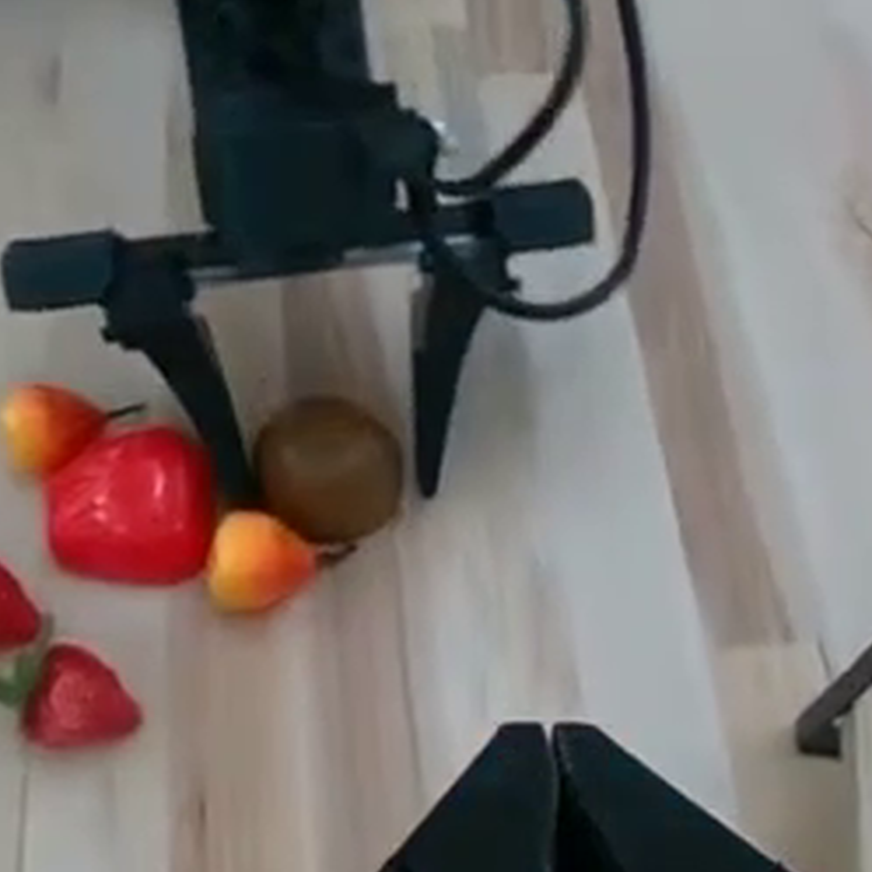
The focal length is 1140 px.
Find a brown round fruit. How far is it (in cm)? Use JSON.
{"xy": [327, 450], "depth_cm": 37.2}
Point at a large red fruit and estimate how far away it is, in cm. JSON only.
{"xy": [134, 488], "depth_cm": 37.0}
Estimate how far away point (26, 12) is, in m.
0.494
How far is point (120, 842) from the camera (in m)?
0.344
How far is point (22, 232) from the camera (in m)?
0.442
